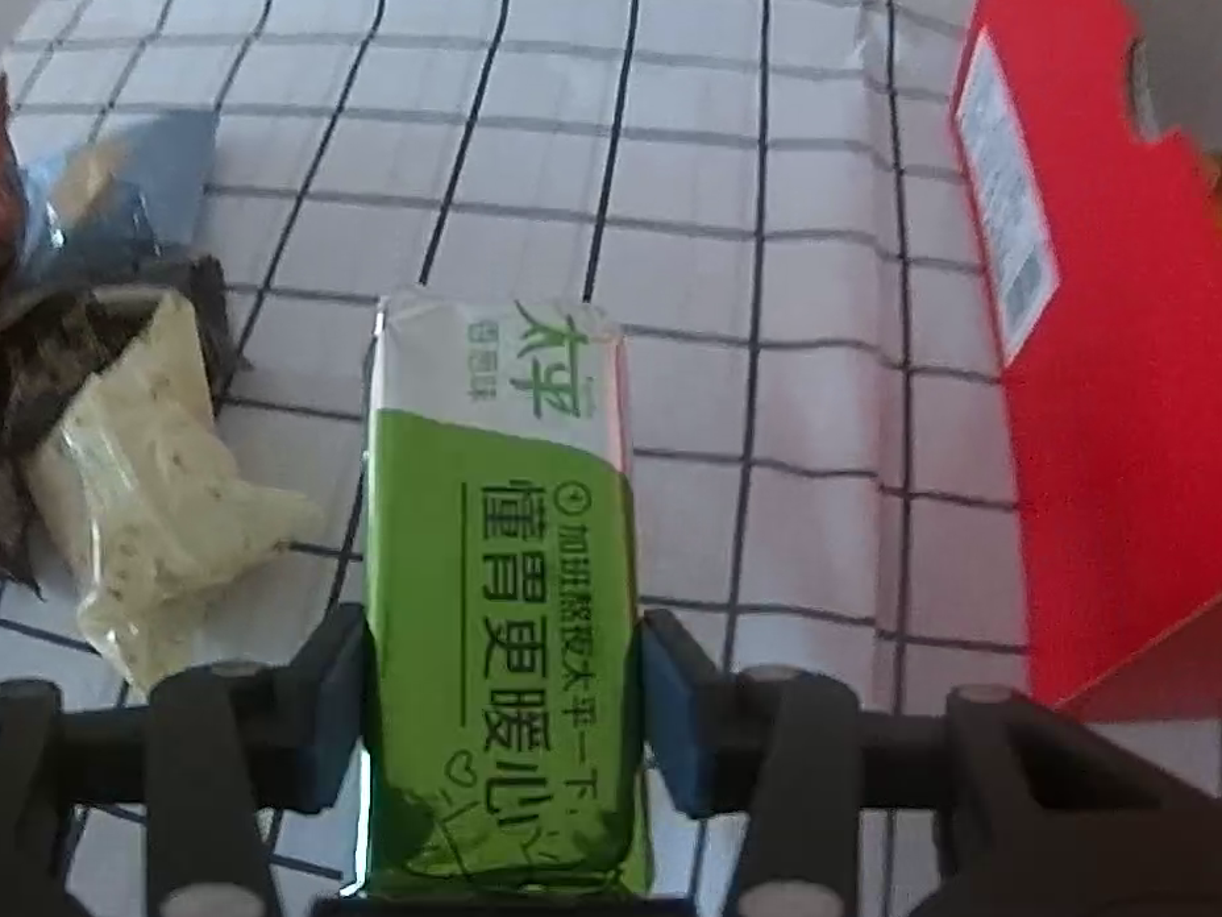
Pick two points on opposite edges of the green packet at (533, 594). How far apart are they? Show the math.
Physical size ≈ 3.5 cm
Opposite edges: (366, 594), (635, 594)
Apparent size = 635 - 366 = 269 px
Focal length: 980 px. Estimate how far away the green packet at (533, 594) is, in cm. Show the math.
Depth = focal length · physical size / apparent size = 980 · 3.5 / 269 = 12.8 cm
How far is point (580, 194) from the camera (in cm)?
29.8
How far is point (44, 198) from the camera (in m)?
0.312
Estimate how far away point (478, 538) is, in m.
0.128
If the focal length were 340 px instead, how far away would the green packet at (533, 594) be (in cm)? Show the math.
Depth = focal length · physical size / apparent size = 340 · 3.5 / 269 = 4.4 cm
